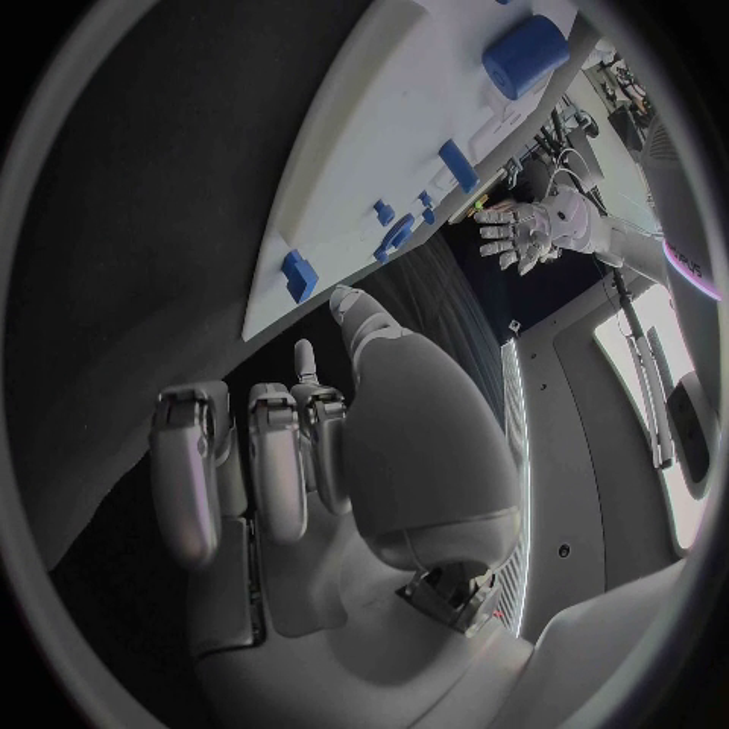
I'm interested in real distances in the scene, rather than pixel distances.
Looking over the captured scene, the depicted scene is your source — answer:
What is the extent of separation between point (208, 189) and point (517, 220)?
511 millimetres

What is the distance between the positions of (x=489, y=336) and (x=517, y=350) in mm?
521

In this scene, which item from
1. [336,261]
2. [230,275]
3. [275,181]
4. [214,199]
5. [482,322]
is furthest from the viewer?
[482,322]

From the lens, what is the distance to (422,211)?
314 mm

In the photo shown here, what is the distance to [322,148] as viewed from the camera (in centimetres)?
7.3

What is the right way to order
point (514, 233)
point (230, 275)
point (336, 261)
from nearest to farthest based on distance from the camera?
1. point (230, 275)
2. point (336, 261)
3. point (514, 233)

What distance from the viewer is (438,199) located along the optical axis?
0.300 meters

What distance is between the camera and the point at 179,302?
0.094 metres

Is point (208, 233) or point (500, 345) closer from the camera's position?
point (208, 233)

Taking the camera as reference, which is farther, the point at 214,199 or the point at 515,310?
the point at 515,310

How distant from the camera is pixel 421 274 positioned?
1.377 meters

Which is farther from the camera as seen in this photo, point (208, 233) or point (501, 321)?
point (501, 321)

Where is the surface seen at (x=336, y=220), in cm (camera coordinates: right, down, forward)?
(-1.4, -7.5, 12.3)

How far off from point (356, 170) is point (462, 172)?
0.098 metres

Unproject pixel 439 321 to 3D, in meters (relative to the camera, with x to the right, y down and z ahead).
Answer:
(0.550, -0.227, 1.307)

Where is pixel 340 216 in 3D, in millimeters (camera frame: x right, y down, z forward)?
(-11, -78, 123)

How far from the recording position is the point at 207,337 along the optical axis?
0.143 metres

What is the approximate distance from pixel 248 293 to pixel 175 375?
0.286 feet

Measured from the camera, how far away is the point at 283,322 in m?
0.274

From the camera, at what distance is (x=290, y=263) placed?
0.137 meters

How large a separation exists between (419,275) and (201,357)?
4.623 feet

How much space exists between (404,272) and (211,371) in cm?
118.6

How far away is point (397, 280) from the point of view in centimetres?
108.6
